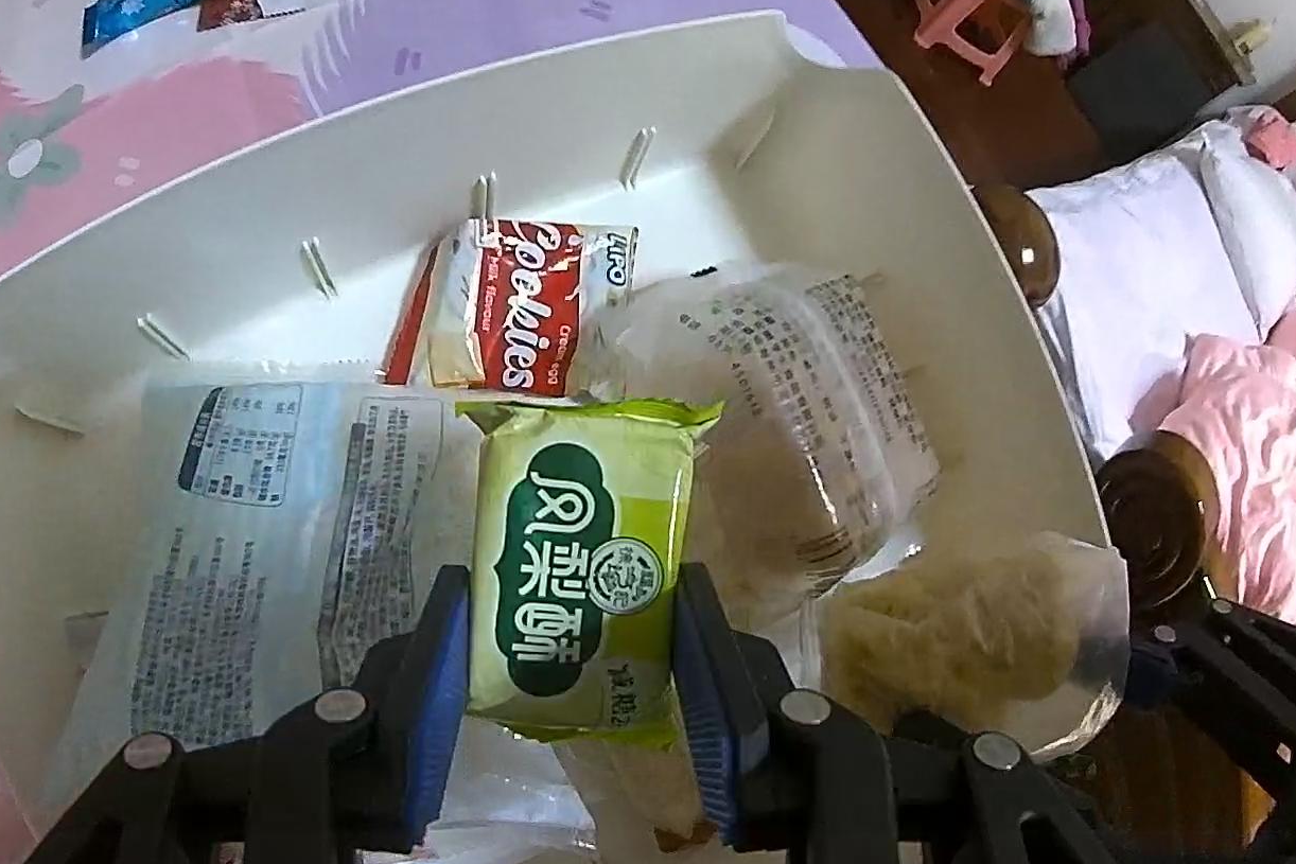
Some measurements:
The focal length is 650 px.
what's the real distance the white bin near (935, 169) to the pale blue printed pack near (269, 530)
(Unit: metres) 0.221 metres.
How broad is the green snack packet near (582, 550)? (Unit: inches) 1.4 inches.
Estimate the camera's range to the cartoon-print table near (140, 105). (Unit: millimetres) 222 millimetres.
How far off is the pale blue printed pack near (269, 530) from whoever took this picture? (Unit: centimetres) 15.2 centimetres.
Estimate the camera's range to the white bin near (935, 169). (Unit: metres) 0.172 metres.
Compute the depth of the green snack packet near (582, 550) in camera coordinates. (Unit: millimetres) 111 millimetres.
